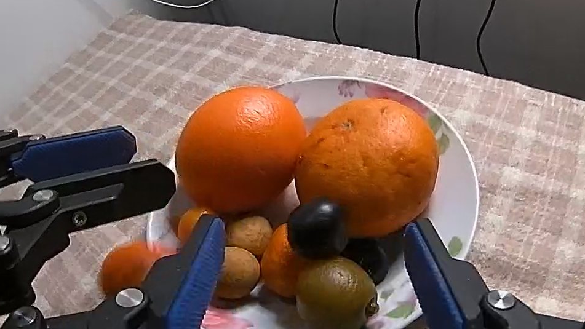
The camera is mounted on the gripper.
Input: Should the camera swing right or left to bring the floral plate located at 470,183 toward the centre of the view?
Output: right
Input: If you spun the picture half a turn, which of the dark plum located at 318,227 or the kiwi located at 337,296 would sit lower in the frame?
Output: the dark plum
Input: If pixels are streamed from the bottom row upward, does the kiwi located at 337,296 arrive after the dark plum located at 318,227?
Output: no
